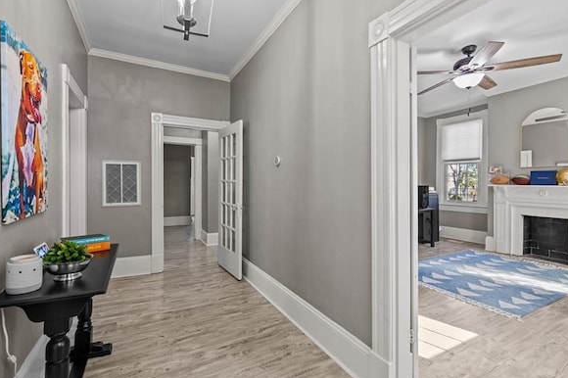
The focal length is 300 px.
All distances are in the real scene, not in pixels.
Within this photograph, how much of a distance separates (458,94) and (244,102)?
400cm

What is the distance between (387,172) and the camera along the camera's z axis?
65.0 inches

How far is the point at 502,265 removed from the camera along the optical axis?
171 inches

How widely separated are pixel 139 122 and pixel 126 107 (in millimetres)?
244

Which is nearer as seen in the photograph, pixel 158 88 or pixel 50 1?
pixel 50 1

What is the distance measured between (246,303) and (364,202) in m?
1.90

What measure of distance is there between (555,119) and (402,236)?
4727 mm

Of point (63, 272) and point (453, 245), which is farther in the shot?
point (453, 245)

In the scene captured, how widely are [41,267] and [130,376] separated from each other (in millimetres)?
989

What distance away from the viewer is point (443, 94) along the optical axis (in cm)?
538

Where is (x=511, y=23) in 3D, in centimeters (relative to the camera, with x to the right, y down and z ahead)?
(231, -168, 297)

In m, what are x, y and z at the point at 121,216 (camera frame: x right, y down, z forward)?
(-2.14, 0.37, 4.00)

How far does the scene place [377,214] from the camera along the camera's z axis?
5.61ft

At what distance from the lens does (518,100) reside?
496 centimetres

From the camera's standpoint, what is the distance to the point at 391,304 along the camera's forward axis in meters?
1.66

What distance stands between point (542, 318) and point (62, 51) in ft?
15.8

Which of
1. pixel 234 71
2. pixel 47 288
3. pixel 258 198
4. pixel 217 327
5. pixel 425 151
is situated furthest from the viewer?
pixel 425 151

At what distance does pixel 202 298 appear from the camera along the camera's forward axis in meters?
3.27

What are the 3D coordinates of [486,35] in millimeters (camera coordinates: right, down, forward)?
(2199, -1667, 3192)

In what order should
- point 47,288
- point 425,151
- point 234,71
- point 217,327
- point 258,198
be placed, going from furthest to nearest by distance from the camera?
1. point 425,151
2. point 234,71
3. point 258,198
4. point 217,327
5. point 47,288

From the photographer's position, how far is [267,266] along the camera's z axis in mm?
3294

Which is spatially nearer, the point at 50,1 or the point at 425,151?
the point at 50,1

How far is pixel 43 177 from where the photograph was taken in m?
2.00
